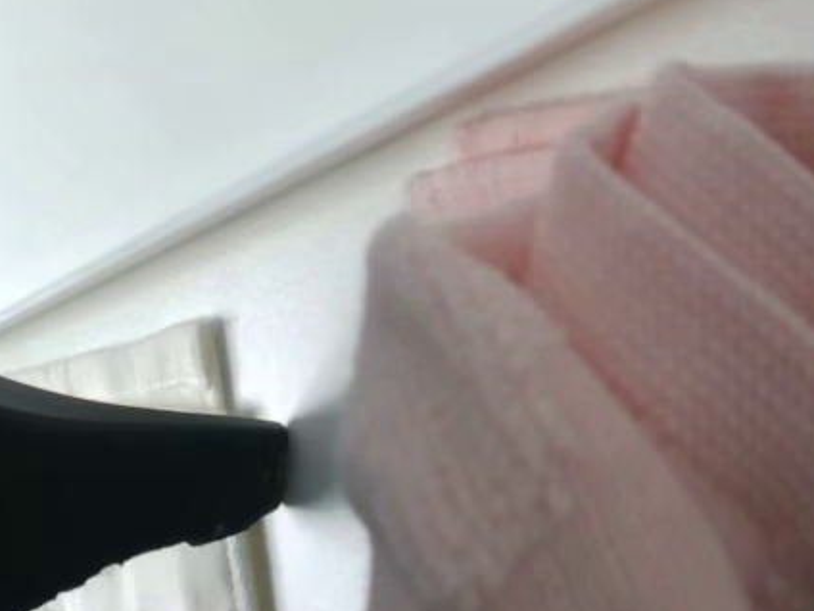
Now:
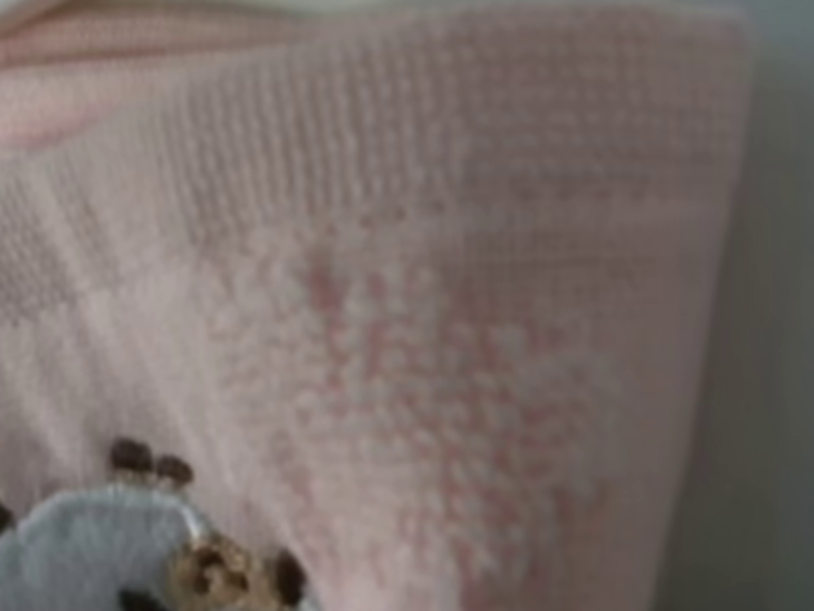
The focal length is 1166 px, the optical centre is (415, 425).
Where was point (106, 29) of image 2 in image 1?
[586, 76]
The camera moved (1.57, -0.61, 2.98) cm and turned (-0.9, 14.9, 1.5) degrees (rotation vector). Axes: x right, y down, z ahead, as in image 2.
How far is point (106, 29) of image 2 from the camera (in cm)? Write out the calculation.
Same point in image 1: (586, 76)
Lens distortion: small
With the camera's turn undone = (586, 76) rotated by (0.9, -14.9, -1.5) degrees = (272, 57)
Disparity in x = 272 − 106 = 166 px
Pixels from centre = 272 − 415 = -143 px
Depth = (focal length × move right − pixels from centre × move ahead) ÷ disparity = (1166 × 1.57 − (-143) × 2.98) ÷ 166 = (1830.62 − (-426.14)) ÷ 166 = 2256.76 ÷ 166 = 13.6 cm
